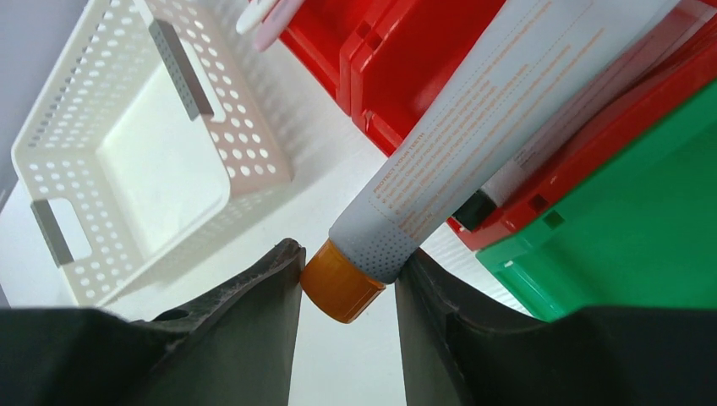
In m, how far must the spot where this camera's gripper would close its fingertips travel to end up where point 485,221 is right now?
0.084

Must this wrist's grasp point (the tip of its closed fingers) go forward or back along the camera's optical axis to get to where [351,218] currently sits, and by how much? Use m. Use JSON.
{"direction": "back", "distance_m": 0.021}

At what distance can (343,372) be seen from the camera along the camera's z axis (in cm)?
33.6

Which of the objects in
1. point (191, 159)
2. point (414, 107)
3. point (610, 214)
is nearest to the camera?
point (610, 214)

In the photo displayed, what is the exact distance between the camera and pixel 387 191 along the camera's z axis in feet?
0.402

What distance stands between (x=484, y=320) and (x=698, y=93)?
0.134 metres

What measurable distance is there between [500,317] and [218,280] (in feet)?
1.244

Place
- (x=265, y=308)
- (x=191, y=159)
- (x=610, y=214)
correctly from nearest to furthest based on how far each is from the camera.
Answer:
(x=265, y=308)
(x=610, y=214)
(x=191, y=159)

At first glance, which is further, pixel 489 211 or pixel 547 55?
pixel 489 211

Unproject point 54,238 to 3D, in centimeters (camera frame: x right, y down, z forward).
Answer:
(-33.4, 4.2, 39.9)

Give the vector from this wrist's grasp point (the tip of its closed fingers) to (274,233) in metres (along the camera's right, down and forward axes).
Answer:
(-0.075, 0.013, 0.198)

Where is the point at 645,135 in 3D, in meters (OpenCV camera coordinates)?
(0.112, -0.025, 0.139)

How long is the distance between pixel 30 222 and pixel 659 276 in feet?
2.713

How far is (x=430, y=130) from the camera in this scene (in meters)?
0.118

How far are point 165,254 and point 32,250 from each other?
1.687ft

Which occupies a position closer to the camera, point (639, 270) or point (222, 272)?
point (639, 270)

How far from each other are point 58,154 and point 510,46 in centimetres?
52.2

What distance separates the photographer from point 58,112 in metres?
0.381

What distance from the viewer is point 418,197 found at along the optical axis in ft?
0.391

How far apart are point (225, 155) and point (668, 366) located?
0.271 metres

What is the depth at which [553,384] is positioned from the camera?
42 millimetres

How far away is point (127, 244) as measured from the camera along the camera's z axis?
1.482 feet

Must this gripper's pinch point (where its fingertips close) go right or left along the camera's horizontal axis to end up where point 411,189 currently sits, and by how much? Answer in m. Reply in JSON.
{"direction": "right", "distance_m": 0.021}

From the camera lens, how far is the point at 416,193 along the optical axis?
0.119m

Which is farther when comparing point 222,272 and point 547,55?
point 222,272

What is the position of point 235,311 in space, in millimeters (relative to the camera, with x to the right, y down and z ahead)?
(-25, 23, 74)

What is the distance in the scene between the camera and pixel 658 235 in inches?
8.07
